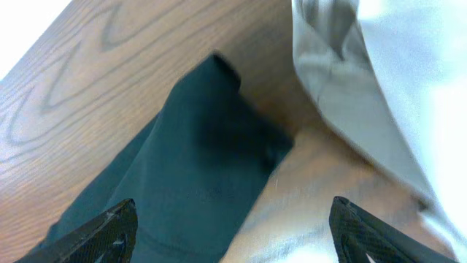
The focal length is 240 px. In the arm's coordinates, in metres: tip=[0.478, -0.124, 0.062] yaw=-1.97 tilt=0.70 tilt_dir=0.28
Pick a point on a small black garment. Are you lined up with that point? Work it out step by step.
Small black garment: pixel (192, 169)
Where the gripper would land, going straight down: (280, 192)
Gap right in the picture ≈ -0.063 m
Gap up in the picture ≈ 0.013 m
Picture right, in the arm's axes = (cos(yaw), sin(yaw)) = (cos(-1.97), sin(-1.97)) = (-0.389, -0.921)
Picture up, in the arm's axes = (-sin(yaw), cos(yaw)) = (0.921, -0.389)
Move = gap right × picture right + gap up × picture up = -0.063 × (-0.389, -0.921) + 0.013 × (0.921, -0.389) = (0.036, 0.053) m
Target = tip + move = (0.478, -0.124) + (0.036, 0.053) = (0.514, -0.071) m
Length of the move = √(0.036² + 0.053²) = 0.064 m
Lined up (within 0.02 m)? 0.064 ≥ 0.02, so no
